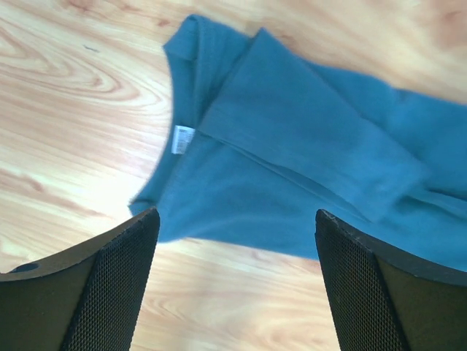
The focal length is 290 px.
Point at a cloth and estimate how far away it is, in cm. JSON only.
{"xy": [297, 137], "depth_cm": 26.4}
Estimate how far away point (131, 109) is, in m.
0.259
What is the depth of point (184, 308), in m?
0.316
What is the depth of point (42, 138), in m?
0.257
